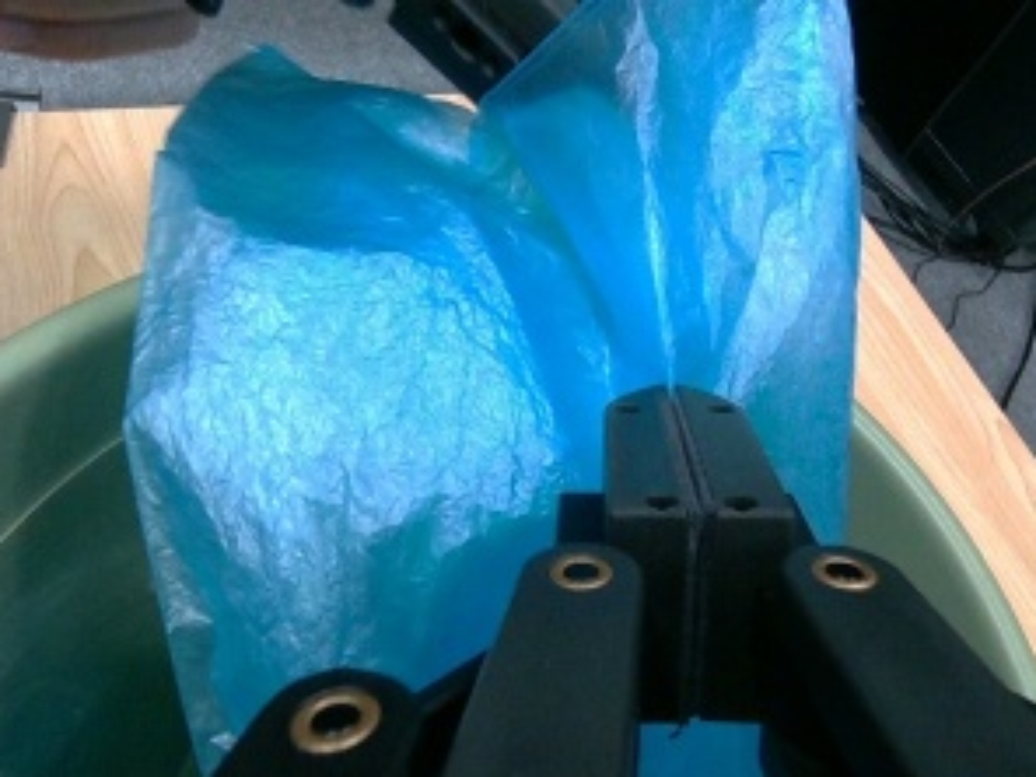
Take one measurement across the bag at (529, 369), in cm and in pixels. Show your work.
Physical size ≈ 11.9 cm
Edge pixels: (123, 427), (854, 323)
Size in pixels = √((854 − 123)² + (427 − 323)²) = 738 px
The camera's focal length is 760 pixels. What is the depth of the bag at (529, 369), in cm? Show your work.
Depth = focal length × physical size / size in pixels = 760 × 11.9 / 738 = 12.3 cm
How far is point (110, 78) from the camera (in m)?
1.221
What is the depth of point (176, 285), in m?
0.119
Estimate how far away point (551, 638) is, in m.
0.063
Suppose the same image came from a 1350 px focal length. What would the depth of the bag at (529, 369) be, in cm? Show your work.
Depth = focal length × physical size / size in pixels = 1350 × 11.9 / 738 = 21.8 cm
